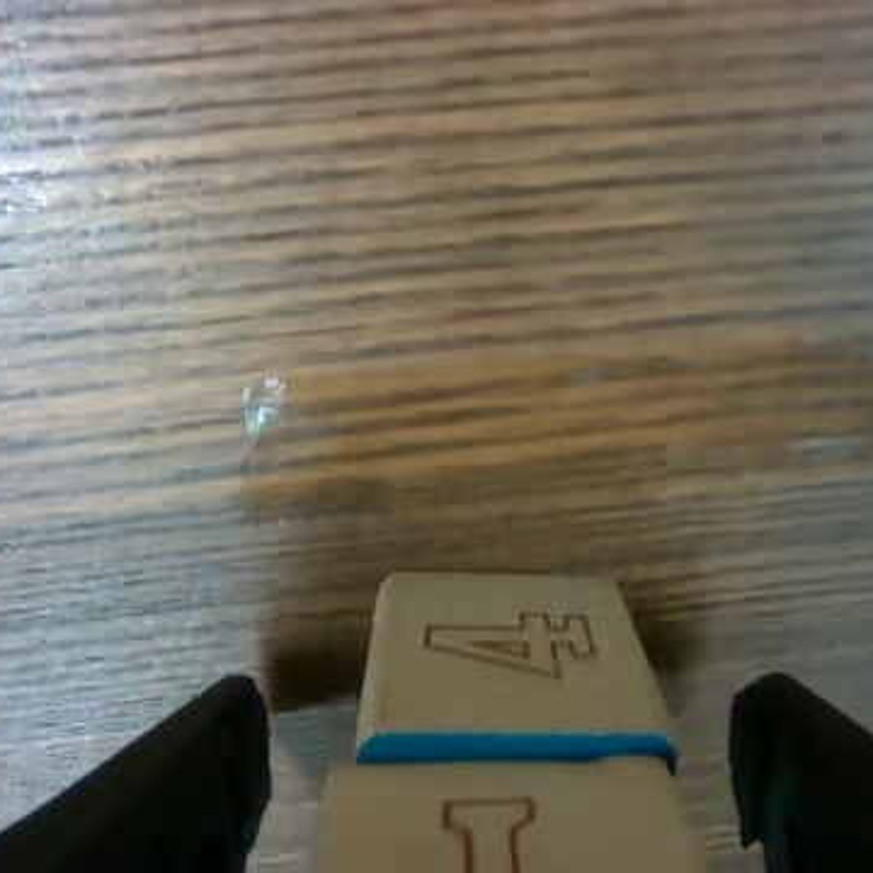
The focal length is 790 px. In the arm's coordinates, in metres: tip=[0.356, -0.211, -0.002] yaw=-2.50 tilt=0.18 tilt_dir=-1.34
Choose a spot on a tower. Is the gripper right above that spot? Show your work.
Tower: at (512, 636)
Spot straight below the gripper: (503, 671)
Offset right in the picture ≈ 0.000 m
Offset up in the picture ≈ 0.014 m
Picture right, in the arm's axes = (cos(yaw), sin(yaw)) = (cos(-2.50), sin(-2.50)) = (-0.801, -0.598)
Picture up, in the arm's axes = (-sin(yaw), cos(yaw)) = (0.598, -0.801)
Move = offset right · picture right + offset up · picture up = 0.000 · (-0.801, -0.598) + 0.014 · (0.598, -0.801) = (0.008, -0.011) m
Goal = tip + move = (0.356, -0.211) + (0.008, -0.011) = (0.364, -0.222) m
Length of the move = √(0.008² + (-0.011)²) = 0.014 m
Lined up (within 0.02 m)? 0.014 < 0.02, so yes
